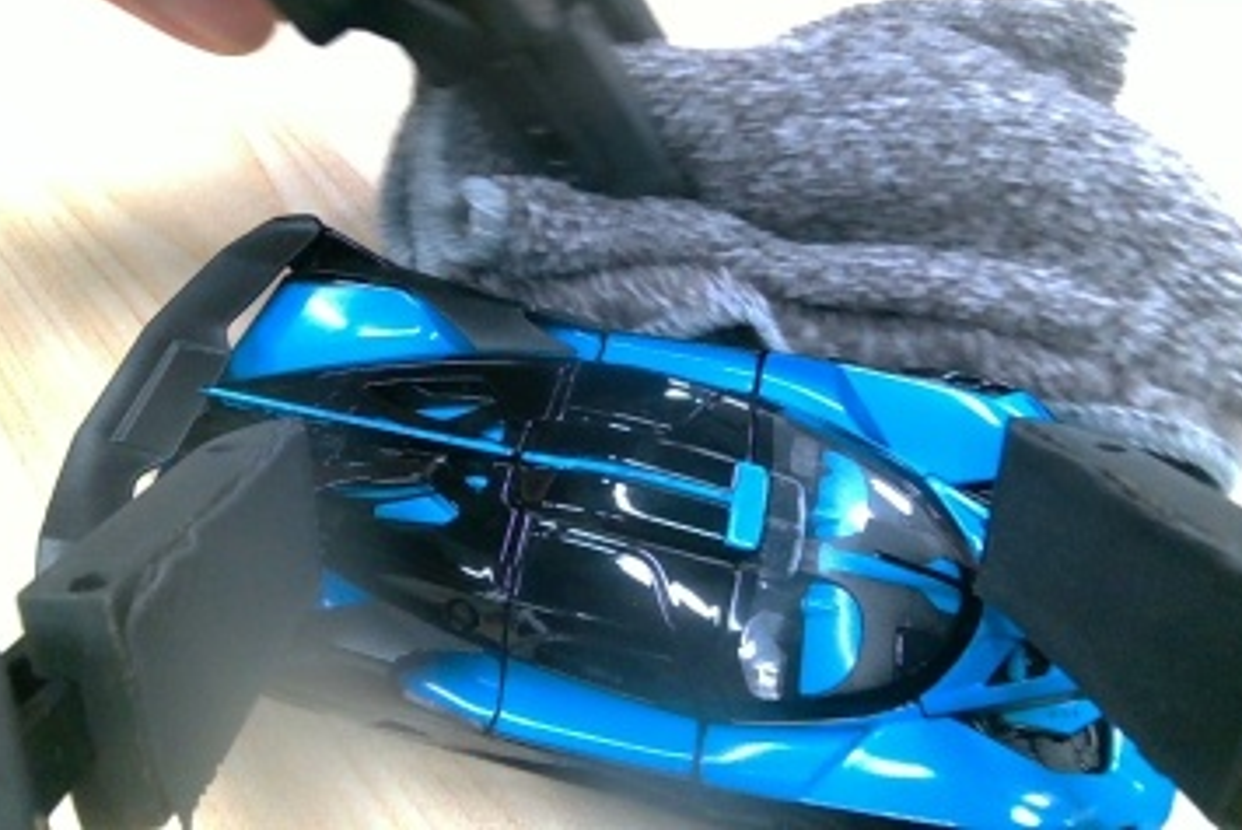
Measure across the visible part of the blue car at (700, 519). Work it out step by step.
Actual size ≈ 5.9 cm
Edges: (641, 768), (742, 349)
Apparent size = √((742 - 641)² + (768 - 349)²) = 431 px
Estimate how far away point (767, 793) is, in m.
0.087
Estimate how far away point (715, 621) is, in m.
0.091
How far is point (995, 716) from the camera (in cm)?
8.9
